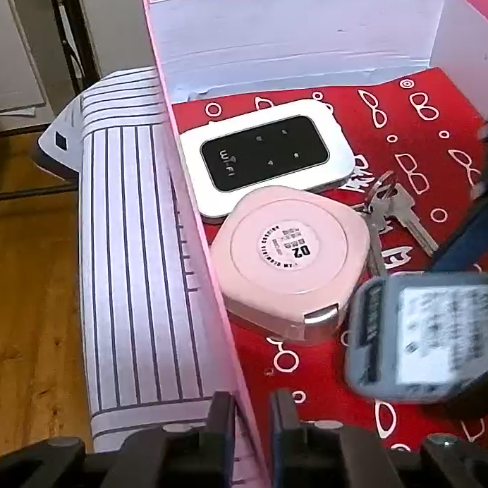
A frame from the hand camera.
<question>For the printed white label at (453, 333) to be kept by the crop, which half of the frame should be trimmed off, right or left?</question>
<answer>left</answer>
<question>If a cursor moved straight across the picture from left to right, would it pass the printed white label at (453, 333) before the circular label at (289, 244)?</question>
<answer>no</answer>
